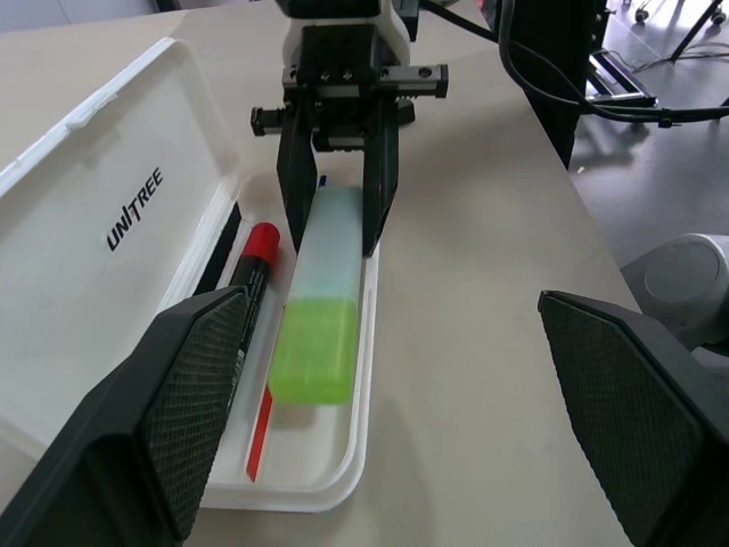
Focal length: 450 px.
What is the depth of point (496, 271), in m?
0.227
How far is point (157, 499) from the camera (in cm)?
6.1
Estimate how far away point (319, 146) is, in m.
0.229
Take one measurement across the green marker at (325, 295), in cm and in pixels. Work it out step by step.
True size ≈ 2.6 cm
Endpoints: (289, 293), (359, 298)
Apparent size = √((359 − 289)² + (298 − 293)²) = 70 px
